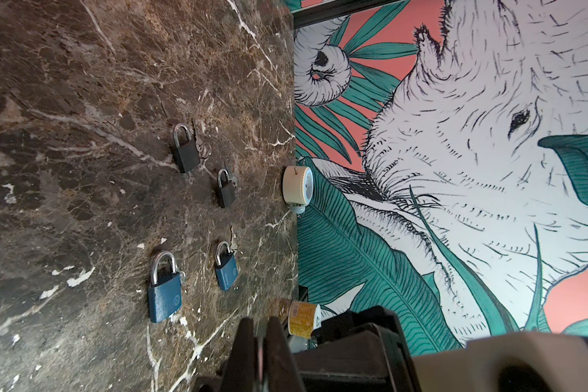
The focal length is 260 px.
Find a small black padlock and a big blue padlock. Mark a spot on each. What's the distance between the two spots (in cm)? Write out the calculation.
Small black padlock: at (225, 188), depth ≈ 37.3 cm
Big blue padlock: at (165, 289), depth ≈ 26.8 cm
Gap in the image plane ≈ 10.5 cm
Depth gap = 37.3 - 26.8 = 10.5 cm
Straight-line distance = √(gap in the image plane² + depth gap²) = √(10.5² + 10.5²) = 14.8 cm
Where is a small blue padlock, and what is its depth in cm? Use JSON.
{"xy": [225, 269], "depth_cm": 36.8}
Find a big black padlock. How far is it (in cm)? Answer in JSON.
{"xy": [184, 152], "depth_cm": 29.9}
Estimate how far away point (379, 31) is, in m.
0.670
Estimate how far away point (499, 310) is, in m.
0.578
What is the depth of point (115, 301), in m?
0.234
